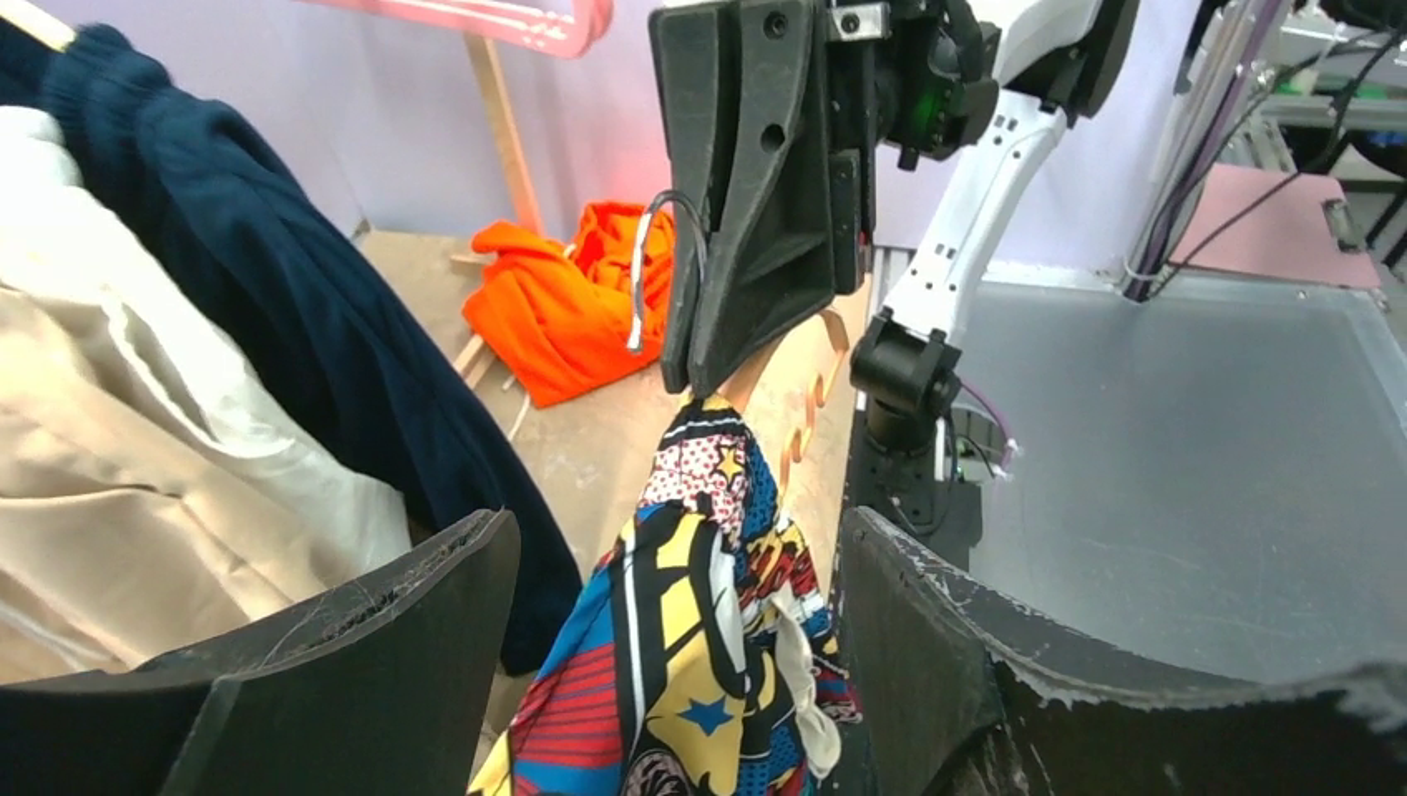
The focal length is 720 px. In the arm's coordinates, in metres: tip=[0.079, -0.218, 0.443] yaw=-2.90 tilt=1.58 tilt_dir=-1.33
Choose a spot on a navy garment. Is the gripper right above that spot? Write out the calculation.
Navy garment: pixel (188, 174)
Spot straight below the gripper: (698, 635)
Error right in the picture ≈ -0.212 m
Error up in the picture ≈ 0.188 m
Picture right, in the arm's axes = (cos(yaw), sin(yaw)) = (cos(-2.90), sin(-2.90)) = (-0.971, -0.239)
Picture up, in the arm's axes = (-sin(yaw), cos(yaw)) = (0.239, -0.971)
Move = error right · picture right + error up · picture up = -0.212 · (-0.971, -0.239) + 0.188 · (0.239, -0.971) = (0.251, -0.132) m
New position = tip + move = (0.079, -0.218) + (0.251, -0.132) = (0.330, -0.350) m
Length of the move = √(0.251² + (-0.132)²) = 0.284 m
Lined up (within 0.02 m)? 0.284 ≥ 0.02, so no
